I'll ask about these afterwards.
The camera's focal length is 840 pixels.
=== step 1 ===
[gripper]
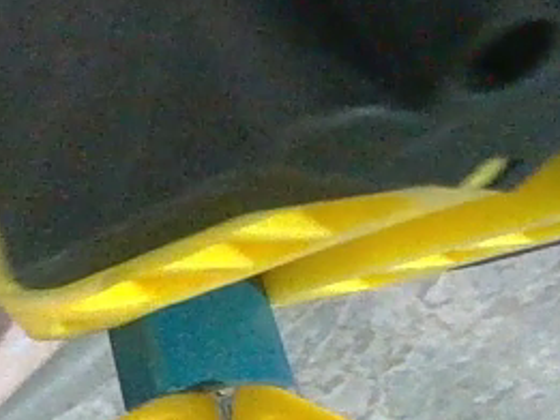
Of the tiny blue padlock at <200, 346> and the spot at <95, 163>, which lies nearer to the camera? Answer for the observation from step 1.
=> the spot at <95, 163>
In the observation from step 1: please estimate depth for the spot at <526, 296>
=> 0.166 meters
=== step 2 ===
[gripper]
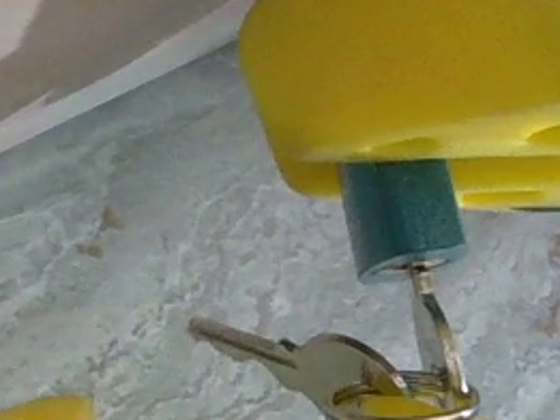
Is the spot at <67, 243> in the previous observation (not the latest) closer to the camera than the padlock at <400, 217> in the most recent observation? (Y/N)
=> Y
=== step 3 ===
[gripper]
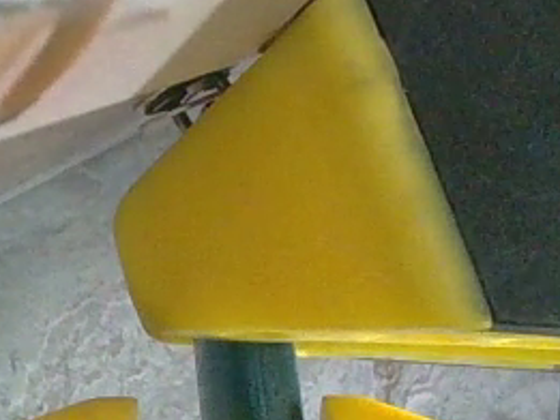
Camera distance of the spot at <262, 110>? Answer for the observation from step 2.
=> 0.097 meters
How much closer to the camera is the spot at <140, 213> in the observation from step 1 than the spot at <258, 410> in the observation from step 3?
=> 0.043 meters
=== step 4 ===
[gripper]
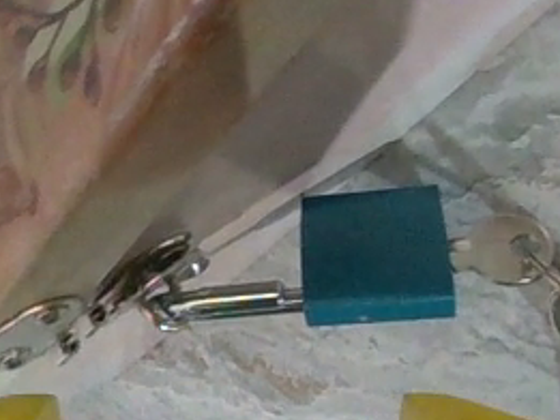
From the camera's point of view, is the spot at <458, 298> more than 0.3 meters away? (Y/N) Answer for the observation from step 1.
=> N
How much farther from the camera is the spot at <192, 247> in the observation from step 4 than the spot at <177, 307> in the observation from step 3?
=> 0.037 meters
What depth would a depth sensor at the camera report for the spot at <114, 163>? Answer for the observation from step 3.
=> 0.200 meters
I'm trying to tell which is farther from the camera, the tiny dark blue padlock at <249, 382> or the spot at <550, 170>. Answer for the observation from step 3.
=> the tiny dark blue padlock at <249, 382>
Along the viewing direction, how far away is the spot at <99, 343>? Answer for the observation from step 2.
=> 0.136 meters
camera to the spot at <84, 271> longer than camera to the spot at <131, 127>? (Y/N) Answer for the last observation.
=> Y
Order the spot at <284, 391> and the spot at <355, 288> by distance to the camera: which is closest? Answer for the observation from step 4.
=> the spot at <355, 288>
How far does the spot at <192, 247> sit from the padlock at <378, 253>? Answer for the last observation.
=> 0.032 meters
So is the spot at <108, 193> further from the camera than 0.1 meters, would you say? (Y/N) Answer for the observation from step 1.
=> N
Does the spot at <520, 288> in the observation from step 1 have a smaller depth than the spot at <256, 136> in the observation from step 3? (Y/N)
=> N
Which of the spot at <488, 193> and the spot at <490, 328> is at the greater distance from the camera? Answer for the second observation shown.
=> the spot at <490, 328>
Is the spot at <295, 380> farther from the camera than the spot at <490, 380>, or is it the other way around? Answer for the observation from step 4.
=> the spot at <295, 380>
